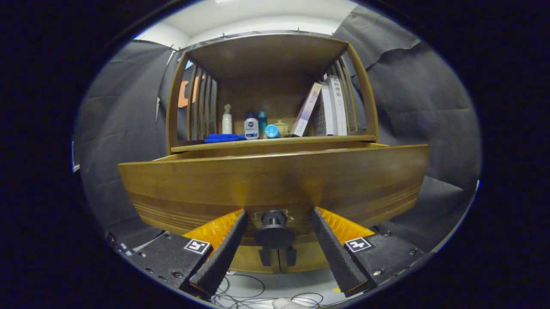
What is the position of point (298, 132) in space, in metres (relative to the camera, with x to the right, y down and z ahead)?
(0.065, -0.093, 0.451)

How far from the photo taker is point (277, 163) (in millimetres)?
131

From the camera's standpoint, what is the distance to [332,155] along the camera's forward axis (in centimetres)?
13.0

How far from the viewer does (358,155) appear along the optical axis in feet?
0.430

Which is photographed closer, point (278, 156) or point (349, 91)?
point (278, 156)

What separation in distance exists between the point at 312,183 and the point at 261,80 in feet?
2.148

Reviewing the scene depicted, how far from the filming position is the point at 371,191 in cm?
14.5

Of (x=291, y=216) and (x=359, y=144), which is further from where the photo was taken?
(x=359, y=144)

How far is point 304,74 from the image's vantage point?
56.6cm

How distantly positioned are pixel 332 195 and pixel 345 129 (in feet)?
1.216

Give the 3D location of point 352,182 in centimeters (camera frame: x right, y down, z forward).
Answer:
(8.4, 3.4, 14.0)

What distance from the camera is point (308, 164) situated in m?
0.132

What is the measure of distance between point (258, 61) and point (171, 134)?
1.472 ft

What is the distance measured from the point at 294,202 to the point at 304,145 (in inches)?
7.43

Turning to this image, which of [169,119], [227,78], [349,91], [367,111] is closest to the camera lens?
[169,119]

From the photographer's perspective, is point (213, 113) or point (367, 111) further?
point (213, 113)

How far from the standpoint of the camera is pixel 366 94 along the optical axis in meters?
0.281

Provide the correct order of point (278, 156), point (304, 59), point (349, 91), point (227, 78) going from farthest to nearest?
point (227, 78), point (304, 59), point (349, 91), point (278, 156)

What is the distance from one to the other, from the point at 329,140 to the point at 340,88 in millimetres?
300

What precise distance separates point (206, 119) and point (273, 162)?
1.672ft

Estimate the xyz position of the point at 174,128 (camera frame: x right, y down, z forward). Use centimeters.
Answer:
(-28.6, -9.0, 28.9)

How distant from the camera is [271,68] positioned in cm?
49.5

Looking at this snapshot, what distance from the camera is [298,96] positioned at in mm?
600
